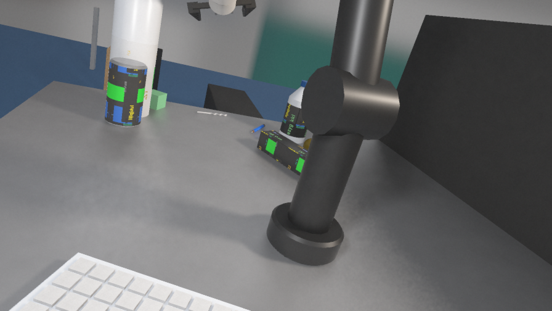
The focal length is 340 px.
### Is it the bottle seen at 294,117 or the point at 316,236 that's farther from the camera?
The bottle seen at 294,117.

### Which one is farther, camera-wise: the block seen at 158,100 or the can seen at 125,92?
The block.

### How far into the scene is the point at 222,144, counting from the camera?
723 millimeters.

